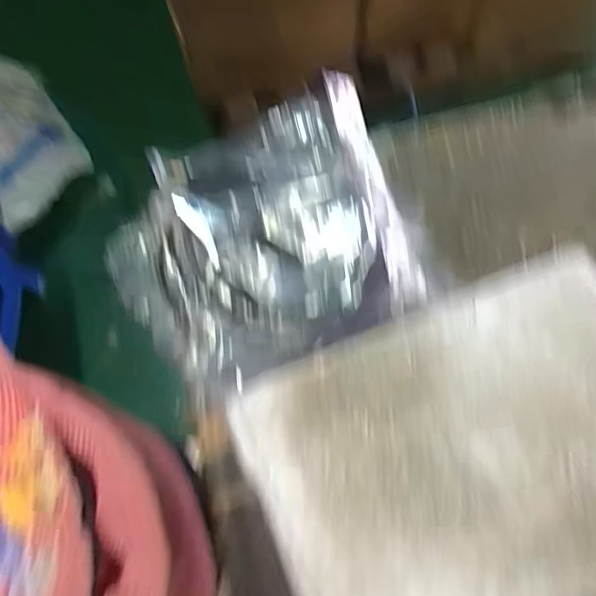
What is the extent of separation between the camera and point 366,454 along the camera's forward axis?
457 millimetres

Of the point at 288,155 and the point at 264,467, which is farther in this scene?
the point at 288,155

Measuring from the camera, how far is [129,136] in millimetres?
1799

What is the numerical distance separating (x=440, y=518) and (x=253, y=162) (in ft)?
1.38

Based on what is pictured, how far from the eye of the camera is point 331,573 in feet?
1.41

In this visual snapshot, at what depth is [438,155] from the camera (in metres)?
0.75

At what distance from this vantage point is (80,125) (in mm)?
1776

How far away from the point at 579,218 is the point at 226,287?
684 millimetres

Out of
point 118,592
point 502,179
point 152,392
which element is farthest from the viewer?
point 152,392

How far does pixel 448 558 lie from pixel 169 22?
1.80 m

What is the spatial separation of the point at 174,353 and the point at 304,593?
27.5cm

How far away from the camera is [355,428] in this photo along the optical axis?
0.46 m

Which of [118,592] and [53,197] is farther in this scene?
[53,197]

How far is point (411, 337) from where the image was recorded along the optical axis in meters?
0.50

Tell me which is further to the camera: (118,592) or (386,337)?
(386,337)

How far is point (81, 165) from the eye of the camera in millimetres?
1595

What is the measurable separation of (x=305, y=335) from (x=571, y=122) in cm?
50.5

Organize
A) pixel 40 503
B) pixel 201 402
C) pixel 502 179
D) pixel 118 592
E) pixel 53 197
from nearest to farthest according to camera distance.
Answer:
pixel 40 503, pixel 118 592, pixel 201 402, pixel 502 179, pixel 53 197

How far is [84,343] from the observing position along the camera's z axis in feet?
4.64

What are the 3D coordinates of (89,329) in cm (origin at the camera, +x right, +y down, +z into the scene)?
(-57.9, 8.8, 141.5)

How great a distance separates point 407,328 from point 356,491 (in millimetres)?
161

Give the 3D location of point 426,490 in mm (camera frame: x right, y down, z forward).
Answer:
(113, 168, 447)

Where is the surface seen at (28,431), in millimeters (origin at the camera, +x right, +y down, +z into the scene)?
(-138, 68, 260)
